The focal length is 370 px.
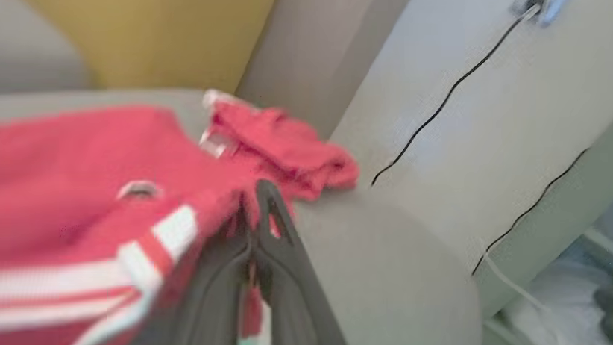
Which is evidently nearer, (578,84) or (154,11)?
(154,11)

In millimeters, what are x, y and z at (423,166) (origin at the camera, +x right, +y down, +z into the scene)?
(270, -14, 902)

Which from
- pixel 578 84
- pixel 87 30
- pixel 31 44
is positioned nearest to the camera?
pixel 31 44

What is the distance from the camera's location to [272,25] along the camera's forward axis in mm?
768

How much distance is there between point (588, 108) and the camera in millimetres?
754

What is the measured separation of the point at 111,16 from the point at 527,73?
780 millimetres

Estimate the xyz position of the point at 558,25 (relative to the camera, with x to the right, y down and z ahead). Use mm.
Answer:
(464, -274, 727)

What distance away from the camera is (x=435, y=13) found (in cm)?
79.9

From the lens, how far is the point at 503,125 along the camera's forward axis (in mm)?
817

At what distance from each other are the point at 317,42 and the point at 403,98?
250mm

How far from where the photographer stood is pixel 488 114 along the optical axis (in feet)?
2.690

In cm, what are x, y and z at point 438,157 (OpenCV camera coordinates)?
(29.9, -3.6, 88.6)

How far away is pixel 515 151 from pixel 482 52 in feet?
0.712

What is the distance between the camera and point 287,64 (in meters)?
0.777

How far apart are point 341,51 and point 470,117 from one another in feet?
1.070

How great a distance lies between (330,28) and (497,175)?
0.481 metres

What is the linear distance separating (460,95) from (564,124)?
194 millimetres

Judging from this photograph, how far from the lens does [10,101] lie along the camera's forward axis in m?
0.302

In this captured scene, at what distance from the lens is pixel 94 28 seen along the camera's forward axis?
541 millimetres

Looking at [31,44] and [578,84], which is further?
[578,84]

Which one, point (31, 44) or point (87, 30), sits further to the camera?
point (87, 30)

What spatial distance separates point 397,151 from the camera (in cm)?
91.3

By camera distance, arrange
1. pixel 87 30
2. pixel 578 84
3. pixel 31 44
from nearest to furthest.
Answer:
pixel 31 44 → pixel 87 30 → pixel 578 84
